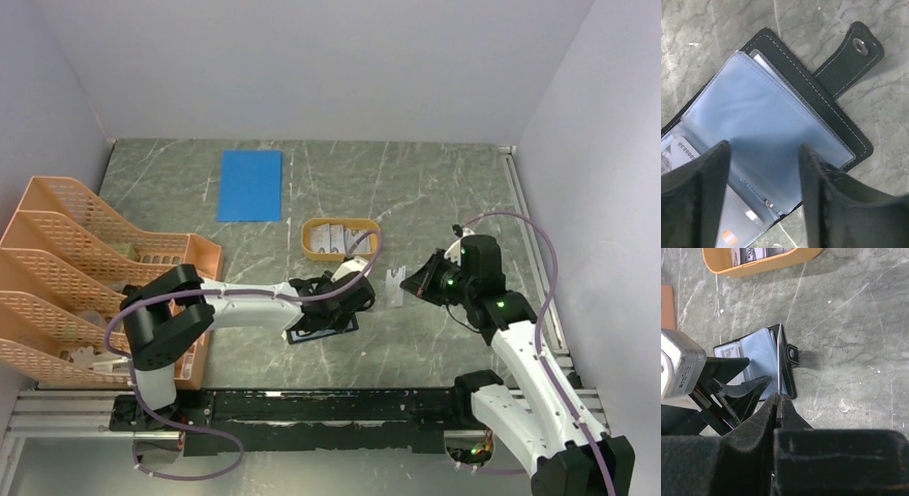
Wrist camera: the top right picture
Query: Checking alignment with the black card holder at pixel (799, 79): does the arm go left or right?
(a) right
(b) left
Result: a
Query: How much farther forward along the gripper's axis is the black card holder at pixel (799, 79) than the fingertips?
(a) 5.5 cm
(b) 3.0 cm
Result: b
